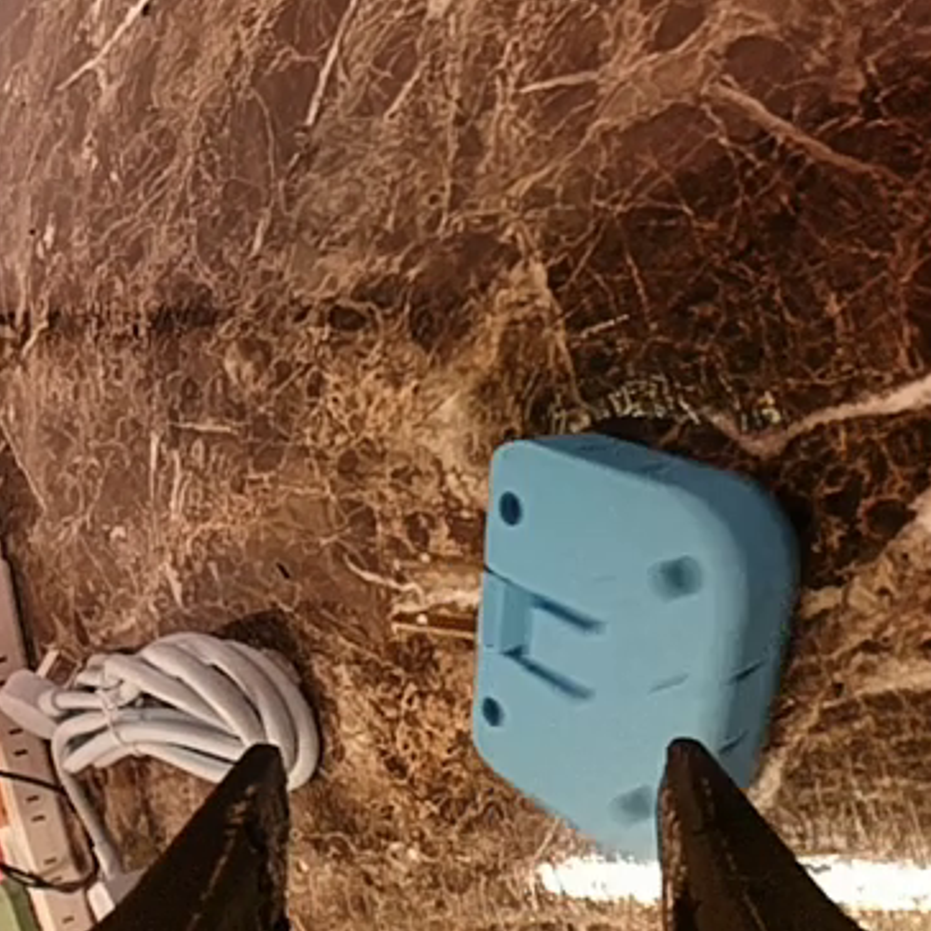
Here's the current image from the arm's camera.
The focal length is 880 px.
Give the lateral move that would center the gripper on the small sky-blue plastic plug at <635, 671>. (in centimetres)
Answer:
2.5 to the right
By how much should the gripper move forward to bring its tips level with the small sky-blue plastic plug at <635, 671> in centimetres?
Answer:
3.0
